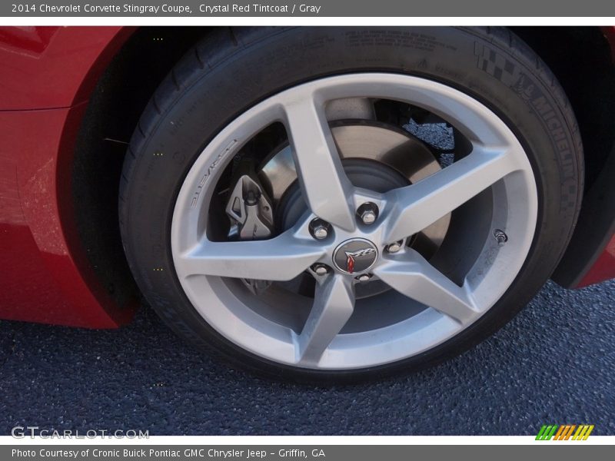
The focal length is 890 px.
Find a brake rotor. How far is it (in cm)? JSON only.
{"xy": [370, 175], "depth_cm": 131.3}
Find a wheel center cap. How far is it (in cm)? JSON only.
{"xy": [354, 256], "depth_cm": 126.3}
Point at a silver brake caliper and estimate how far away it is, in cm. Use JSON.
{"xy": [250, 219], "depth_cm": 131.6}
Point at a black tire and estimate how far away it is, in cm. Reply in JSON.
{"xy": [330, 54], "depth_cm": 111.1}
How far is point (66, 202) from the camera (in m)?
1.205
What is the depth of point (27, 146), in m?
1.136
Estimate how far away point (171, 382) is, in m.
1.419
